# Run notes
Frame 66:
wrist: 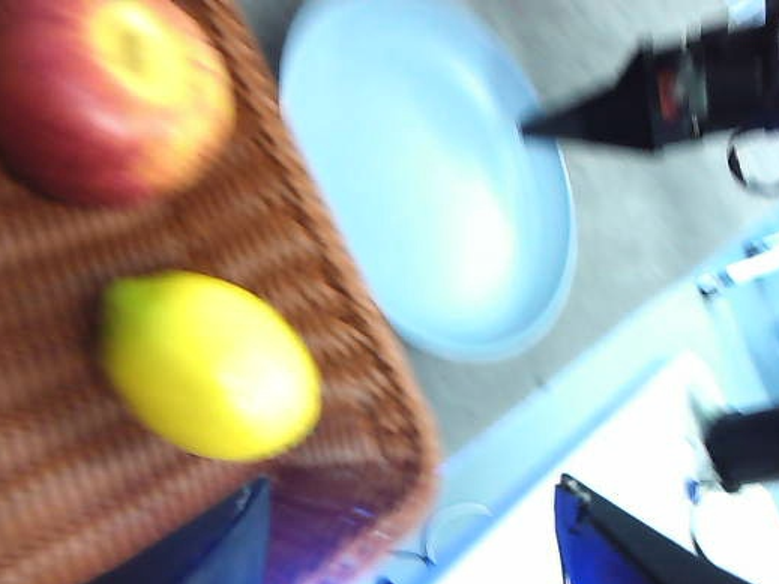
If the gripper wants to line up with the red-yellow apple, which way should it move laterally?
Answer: Left
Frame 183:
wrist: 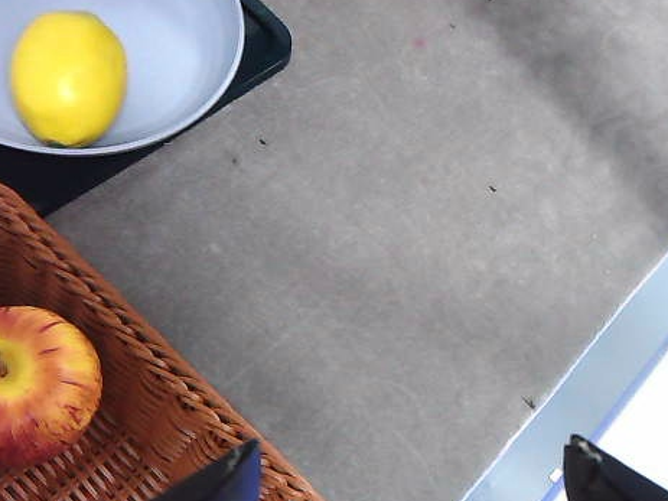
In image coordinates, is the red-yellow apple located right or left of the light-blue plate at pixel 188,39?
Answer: Left
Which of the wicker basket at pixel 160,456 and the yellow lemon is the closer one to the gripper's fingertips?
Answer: The wicker basket
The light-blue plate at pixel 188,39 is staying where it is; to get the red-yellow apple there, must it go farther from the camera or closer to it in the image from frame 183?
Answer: Farther
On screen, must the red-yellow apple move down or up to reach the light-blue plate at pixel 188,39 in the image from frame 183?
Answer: Up
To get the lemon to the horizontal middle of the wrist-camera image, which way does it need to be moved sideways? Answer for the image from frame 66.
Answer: Right
